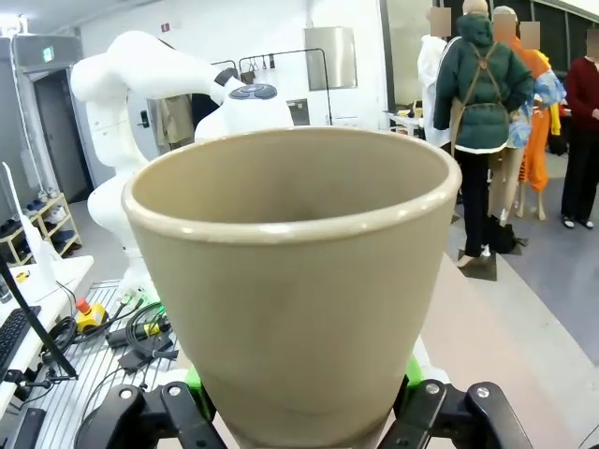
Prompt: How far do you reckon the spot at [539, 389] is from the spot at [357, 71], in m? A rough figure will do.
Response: ~3.8 m.

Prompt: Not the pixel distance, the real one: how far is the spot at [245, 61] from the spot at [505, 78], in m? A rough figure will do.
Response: ~2.8 m.

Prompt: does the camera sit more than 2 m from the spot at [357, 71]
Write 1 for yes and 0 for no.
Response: 1

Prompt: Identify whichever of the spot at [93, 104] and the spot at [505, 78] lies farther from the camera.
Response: The spot at [505, 78].

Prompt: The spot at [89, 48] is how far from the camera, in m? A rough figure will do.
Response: ~3.1 m.

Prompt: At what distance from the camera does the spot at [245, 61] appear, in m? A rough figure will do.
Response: ~3.4 m.

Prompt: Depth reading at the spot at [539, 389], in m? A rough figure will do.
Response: ~0.4 m.

